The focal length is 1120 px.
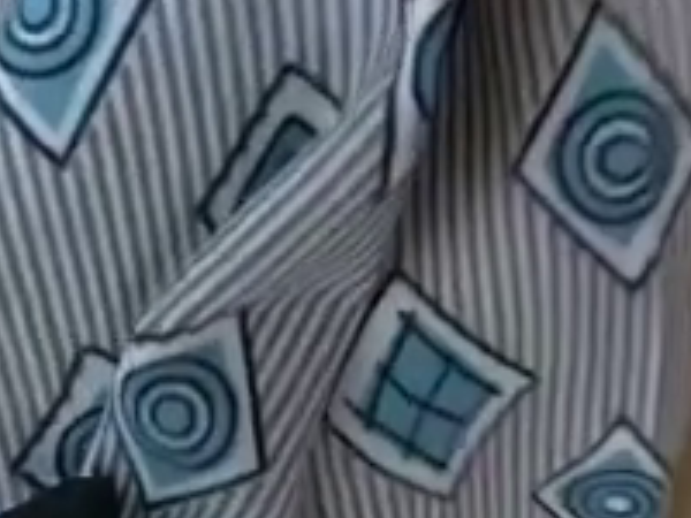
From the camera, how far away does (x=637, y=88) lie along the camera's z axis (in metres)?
0.10

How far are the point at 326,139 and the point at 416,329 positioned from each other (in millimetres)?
22

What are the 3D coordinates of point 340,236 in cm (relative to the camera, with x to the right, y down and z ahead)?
(0.0, -0.2, 9.1)

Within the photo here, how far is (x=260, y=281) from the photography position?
92 mm

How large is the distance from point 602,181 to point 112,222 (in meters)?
0.04

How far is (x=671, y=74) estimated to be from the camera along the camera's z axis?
0.10 m

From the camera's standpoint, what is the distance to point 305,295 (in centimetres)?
9.5

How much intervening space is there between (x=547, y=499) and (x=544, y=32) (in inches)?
1.96

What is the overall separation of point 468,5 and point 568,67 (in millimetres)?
10

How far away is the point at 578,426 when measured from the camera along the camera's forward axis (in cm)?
11.1

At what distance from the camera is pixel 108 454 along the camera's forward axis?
0.333ft

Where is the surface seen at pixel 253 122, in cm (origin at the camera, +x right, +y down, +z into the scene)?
(-0.7, -1.1, 9.2)

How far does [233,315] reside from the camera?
9.4 centimetres

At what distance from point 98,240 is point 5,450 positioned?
2.4 centimetres

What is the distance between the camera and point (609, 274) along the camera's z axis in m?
0.10

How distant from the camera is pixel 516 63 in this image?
9.5 cm

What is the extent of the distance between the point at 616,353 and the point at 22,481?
58 millimetres

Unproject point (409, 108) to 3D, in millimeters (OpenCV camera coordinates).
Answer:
(5, -11, 87)
